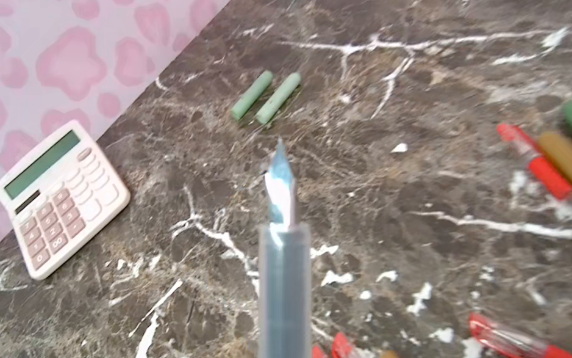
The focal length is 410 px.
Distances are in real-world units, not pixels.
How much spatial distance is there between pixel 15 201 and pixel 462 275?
0.456 metres

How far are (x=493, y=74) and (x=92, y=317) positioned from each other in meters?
0.378

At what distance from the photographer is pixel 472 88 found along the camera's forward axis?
0.330 metres

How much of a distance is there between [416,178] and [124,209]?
0.284 meters

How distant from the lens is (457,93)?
334mm

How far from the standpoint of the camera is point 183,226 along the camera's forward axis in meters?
0.366

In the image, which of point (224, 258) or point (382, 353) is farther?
point (224, 258)

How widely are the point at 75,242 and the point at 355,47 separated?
1.085 feet

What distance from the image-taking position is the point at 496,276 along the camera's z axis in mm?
240

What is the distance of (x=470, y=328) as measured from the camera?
0.228 m

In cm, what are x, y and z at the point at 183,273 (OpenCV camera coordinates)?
(-8.5, 7.3, 33.3)

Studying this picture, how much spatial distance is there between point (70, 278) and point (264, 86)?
26.1 centimetres

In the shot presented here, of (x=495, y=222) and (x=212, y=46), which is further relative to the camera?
(x=212, y=46)

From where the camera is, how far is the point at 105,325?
333 millimetres

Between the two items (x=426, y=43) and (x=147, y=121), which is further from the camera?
(x=147, y=121)

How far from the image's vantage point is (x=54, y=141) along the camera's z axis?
0.470 meters

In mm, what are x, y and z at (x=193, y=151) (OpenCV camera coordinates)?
(-97, -26, 428)

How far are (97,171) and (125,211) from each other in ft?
0.191

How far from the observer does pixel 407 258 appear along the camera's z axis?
26.7cm

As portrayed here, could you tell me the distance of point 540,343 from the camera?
0.667 ft

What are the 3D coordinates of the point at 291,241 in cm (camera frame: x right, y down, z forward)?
(0.1, 1.2, 8.1)

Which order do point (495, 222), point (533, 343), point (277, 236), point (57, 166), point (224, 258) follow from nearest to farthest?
point (277, 236)
point (533, 343)
point (495, 222)
point (224, 258)
point (57, 166)

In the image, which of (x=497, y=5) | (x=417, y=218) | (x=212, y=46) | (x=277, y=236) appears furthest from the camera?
(x=212, y=46)
